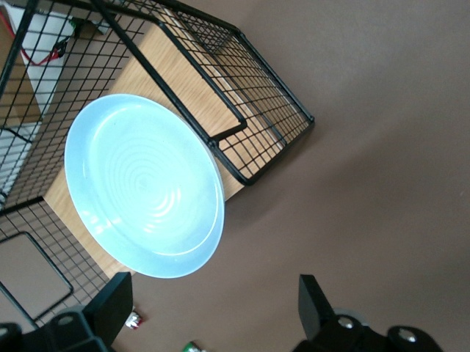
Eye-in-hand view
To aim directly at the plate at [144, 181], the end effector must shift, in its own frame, up.
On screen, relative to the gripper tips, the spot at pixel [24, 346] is lower.
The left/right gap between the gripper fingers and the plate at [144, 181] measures 0.080 meters to the left.
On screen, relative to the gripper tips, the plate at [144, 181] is higher.
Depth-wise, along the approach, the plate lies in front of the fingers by 0.124 meters.
